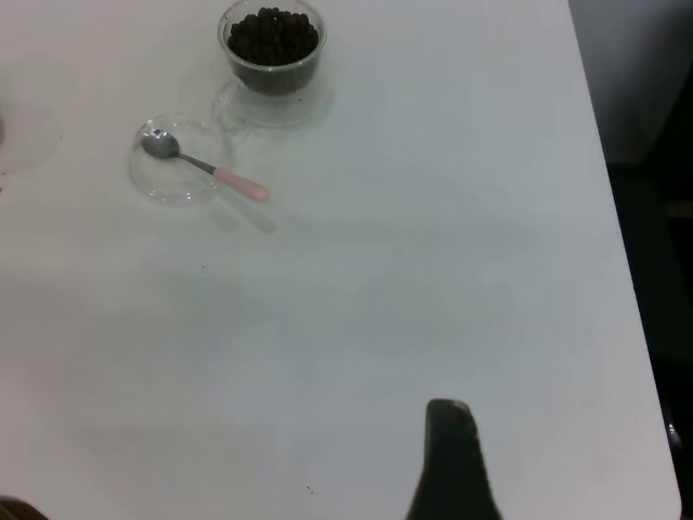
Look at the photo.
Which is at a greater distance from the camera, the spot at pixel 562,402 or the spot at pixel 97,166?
the spot at pixel 97,166
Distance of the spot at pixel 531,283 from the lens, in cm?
about 51.1 cm
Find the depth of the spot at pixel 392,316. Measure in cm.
about 49.2 cm
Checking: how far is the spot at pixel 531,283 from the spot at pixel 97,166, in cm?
about 36.0 cm
